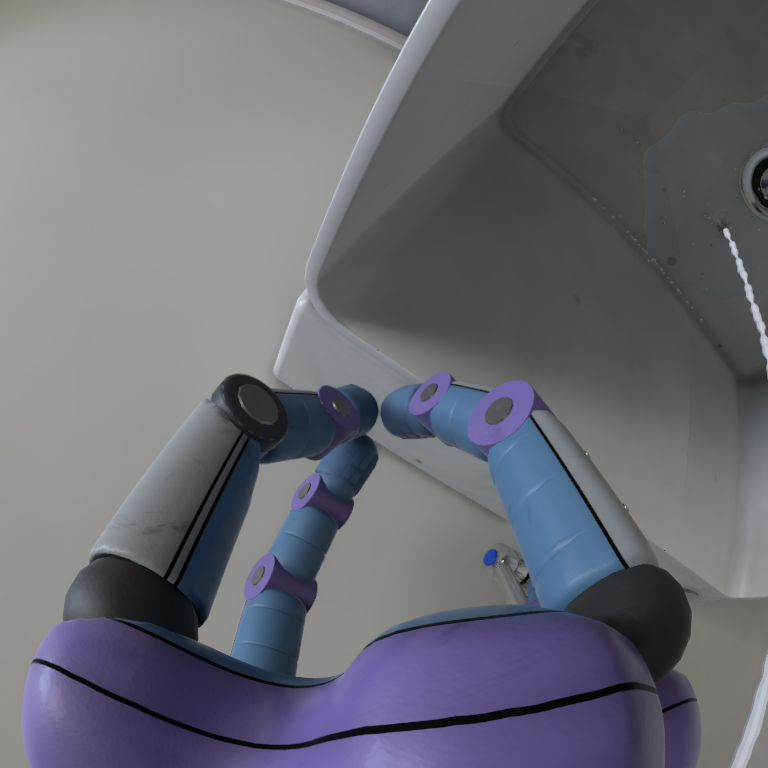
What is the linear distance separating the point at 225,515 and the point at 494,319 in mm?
213

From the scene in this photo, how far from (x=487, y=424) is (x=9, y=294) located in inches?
15.36

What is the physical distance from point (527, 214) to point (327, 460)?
26.5 centimetres

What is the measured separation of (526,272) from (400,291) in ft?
0.366

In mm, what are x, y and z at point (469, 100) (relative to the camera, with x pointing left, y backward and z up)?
(-46, -167, 152)

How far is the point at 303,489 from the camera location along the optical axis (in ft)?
0.526

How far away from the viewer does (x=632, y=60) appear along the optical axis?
8.36 inches

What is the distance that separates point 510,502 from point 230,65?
26.47 inches

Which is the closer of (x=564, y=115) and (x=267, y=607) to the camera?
(x=267, y=607)

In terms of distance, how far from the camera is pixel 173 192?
1.051ft

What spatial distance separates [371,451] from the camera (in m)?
0.166

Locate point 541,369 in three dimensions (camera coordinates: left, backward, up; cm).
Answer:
(-10.5, -24.5, 1.0)

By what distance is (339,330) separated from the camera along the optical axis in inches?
8.04

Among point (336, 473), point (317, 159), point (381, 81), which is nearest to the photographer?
point (336, 473)

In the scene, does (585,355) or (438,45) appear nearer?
(438,45)

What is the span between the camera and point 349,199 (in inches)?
5.18

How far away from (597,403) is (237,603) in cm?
29.9

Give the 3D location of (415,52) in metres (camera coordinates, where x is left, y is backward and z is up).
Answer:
(-0.008, -0.078, 0.089)

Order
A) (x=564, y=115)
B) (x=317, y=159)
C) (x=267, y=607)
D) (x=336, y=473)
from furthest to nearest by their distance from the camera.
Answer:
(x=317, y=159) → (x=564, y=115) → (x=336, y=473) → (x=267, y=607)

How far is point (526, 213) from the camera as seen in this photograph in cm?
29.5

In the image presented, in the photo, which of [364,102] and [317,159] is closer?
[317,159]

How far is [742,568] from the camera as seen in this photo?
28.4cm

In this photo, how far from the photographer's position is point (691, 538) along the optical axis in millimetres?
269
